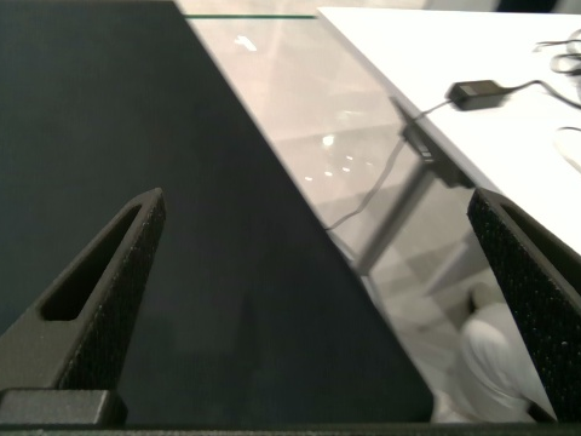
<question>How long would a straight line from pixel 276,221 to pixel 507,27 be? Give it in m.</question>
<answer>~0.974 meters</answer>
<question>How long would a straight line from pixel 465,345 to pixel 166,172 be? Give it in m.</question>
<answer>~0.617 meters</answer>
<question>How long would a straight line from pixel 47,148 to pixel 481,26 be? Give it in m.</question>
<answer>~1.031 meters</answer>
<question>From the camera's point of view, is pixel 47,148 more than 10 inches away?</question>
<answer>yes</answer>
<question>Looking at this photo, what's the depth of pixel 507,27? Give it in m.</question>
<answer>~1.038 meters</answer>
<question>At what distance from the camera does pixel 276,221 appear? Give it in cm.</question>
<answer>~44.5 centimeters</answer>
